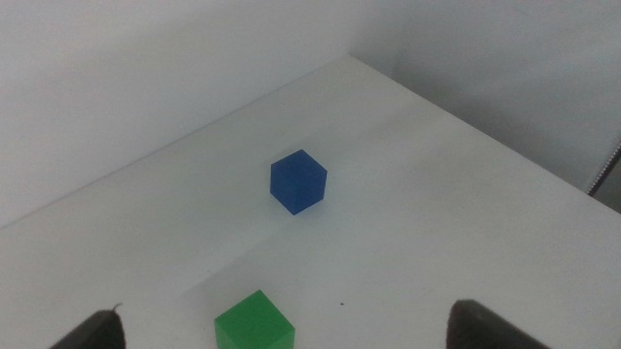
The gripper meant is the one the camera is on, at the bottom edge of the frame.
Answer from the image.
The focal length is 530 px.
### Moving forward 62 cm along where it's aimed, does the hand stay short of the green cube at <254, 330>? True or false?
false

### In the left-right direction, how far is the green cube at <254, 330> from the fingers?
left 1.6 cm

